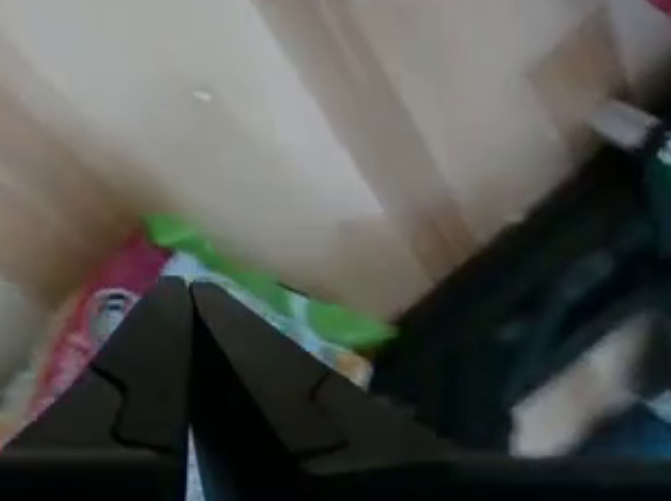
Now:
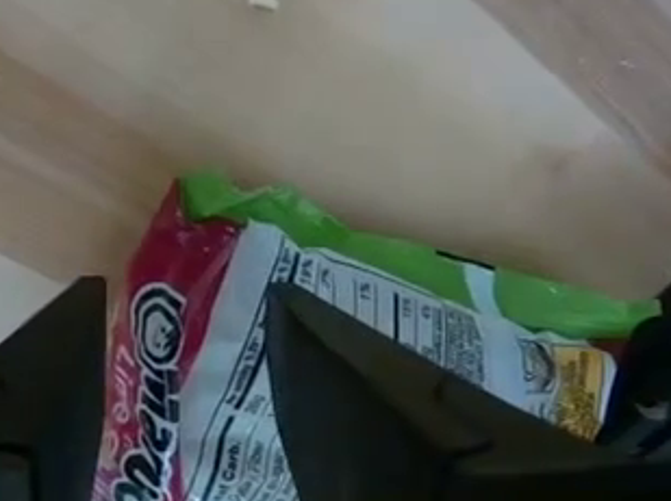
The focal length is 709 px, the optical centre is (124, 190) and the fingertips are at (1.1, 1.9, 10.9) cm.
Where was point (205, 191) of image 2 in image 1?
[160, 229]
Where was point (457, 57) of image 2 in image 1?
[307, 151]
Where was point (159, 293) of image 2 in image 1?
[119, 297]
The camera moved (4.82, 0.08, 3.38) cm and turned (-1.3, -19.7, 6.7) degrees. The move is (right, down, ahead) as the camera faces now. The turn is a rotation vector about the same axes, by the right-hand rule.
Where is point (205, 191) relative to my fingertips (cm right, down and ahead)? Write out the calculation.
Same point in image 1: (160, 229)
Lens distortion: small
Corrected for the turn = (160, 229) rotated by (1.3, 19.7, -6.7) degrees = (422, 195)
Disparity in x = 422 - 205 = 217 px
Pixels from centre = 422 - 124 = 298 px
Depth = (focal length * move right - pixels from centre * move ahead) / disparity = (709 * 4.82 - 298 * 3.38) / 217 = (3417.38 - 1007.24) / 217 = 2410.14 / 217 = 11.1 cm
Right of the camera = (x - centre x) * depth / focal length = (205 - 124) * 11.1 / 709 = 1.3 cm
Down from the camera = (y - centre y) * depth / focal length = (191 - 190) * 11.1 / 709 = 0.0 cm
Offset = (right, down, depth) - fingertips = (1.3, 0.0, 11.1) - (1.1, 1.9, 10.9) = (0.2, -1.9, 0.2) cm
Would closing now pinch that exact spot? maybe
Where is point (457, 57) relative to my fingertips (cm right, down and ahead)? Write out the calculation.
Same point in image 1: (307, 151)
Lens distortion: small
Corrected for the turn = (307, 151) rotated by (1.3, 19.7, -6.7) degrees = (597, 86)
Disparity in x = 597 - 457 = 140 px
Pixels from centre = 597 - 124 = 473 px
Depth = (focal length * move right - pixels from centre * move ahead) / disparity = (709 * 4.82 - 473 * 3.38) / 140 = (3417.38 - 1598.74) / 140 = 1818.64 / 140 = 13.0 cm
Right of the camera = (x - centre x) * depth / focal length = (457 - 124) * 13.0 / 709 = 6.1 cm
Down from the camera = (y - centre y) * depth / focal length = (57 - 190) * 13.0 / 709 = -2.4 cm
Offset = (right, down, depth) - fingertips = (6.1, -2.4, 13.0) - (1.1, 1.9, 10.9) = (5.0, -4.3, 2.1) cm
Would closing now pinch that exact spot? no
